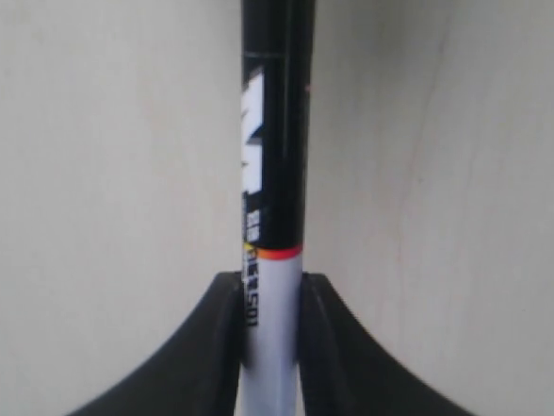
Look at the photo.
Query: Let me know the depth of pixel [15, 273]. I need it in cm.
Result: 24.1 centimeters
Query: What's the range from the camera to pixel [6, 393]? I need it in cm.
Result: 31.5 centimeters
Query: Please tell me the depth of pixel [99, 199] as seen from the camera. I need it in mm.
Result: 192 millimeters
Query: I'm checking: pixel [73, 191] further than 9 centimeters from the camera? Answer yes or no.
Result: Yes
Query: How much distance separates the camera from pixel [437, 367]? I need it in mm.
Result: 172 millimeters
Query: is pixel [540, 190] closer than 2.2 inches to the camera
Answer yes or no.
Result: No
